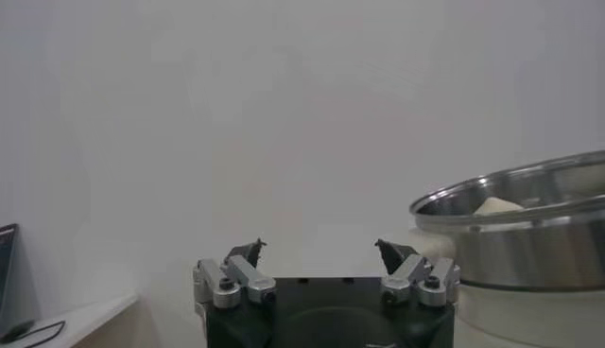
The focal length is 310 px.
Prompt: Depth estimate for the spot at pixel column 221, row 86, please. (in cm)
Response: Close to 69.7 centimeters.

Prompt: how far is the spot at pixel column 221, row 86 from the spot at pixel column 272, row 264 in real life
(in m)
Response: ~0.419 meters

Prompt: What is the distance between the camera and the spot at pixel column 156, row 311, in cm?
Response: 72.8 centimeters or so.

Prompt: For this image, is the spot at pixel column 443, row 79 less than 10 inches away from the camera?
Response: No

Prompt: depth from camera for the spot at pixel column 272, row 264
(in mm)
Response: The spot at pixel column 272, row 264 sits about 716 millimeters away.

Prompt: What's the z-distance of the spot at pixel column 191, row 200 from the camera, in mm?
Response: Looks like 713 millimeters.

